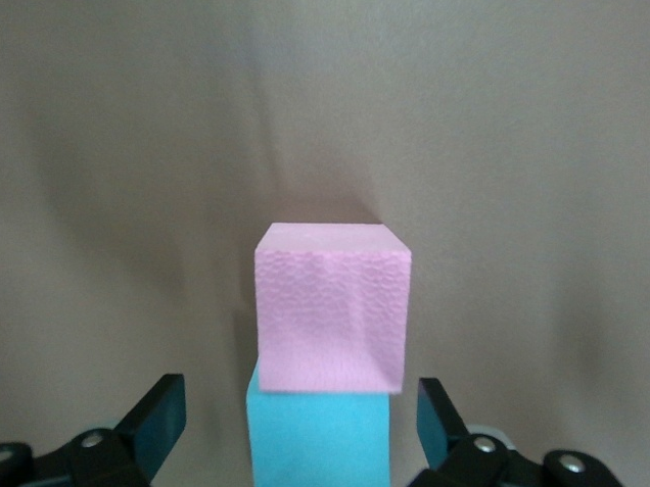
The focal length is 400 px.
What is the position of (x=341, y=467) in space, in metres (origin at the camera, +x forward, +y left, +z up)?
(0.167, -0.007, -0.095)

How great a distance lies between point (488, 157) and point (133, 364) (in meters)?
0.225

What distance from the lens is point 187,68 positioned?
0.195 m

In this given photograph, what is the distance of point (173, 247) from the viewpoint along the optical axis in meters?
0.212

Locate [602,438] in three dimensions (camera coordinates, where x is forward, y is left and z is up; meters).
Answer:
(0.234, -0.167, -0.117)

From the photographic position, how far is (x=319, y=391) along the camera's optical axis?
6.13 inches

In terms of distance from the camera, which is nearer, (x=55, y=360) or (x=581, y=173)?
(x=581, y=173)

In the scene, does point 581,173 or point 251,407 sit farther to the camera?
point 581,173

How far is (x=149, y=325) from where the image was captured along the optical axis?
22.0 cm

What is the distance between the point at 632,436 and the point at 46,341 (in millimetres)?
347

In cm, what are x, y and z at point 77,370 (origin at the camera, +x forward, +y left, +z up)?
(22.6, 14.3, -7.3)

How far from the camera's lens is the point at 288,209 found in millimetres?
208

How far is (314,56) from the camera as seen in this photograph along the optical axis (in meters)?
0.194

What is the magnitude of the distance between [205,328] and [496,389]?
170 millimetres

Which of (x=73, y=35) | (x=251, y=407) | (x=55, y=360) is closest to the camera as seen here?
(x=251, y=407)

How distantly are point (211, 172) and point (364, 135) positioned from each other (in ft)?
0.264

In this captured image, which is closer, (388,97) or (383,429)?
(383,429)

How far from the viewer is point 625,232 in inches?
8.26

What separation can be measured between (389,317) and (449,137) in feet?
0.341

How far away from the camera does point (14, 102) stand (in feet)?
0.650

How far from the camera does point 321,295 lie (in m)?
0.147

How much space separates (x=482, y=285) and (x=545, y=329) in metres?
0.046

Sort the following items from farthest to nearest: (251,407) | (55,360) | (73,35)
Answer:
(55,360), (73,35), (251,407)
